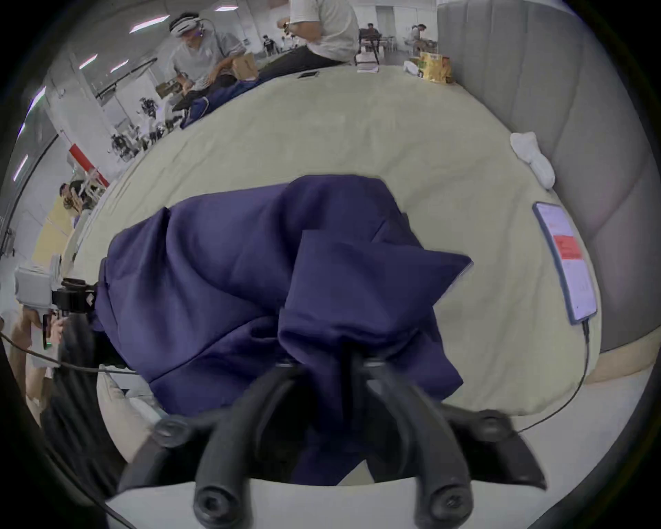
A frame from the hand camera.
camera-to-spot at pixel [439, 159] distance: 20.5 cm
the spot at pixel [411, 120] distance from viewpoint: 25.8 cm
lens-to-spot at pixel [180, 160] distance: 35.5 cm
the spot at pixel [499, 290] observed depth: 13.3 cm
